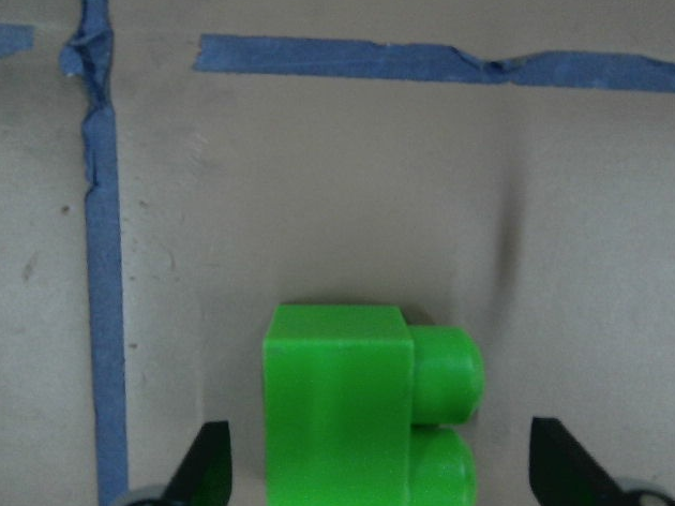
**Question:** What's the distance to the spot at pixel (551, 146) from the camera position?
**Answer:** approx. 0.148 meters

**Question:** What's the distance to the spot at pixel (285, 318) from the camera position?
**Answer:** approx. 0.142 meters

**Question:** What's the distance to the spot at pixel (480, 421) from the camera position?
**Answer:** approx. 0.164 meters

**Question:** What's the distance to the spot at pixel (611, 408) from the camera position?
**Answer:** approx. 0.164 meters

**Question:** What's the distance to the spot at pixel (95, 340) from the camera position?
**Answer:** approx. 0.158 meters

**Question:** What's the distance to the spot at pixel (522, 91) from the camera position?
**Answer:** approx. 0.145 meters

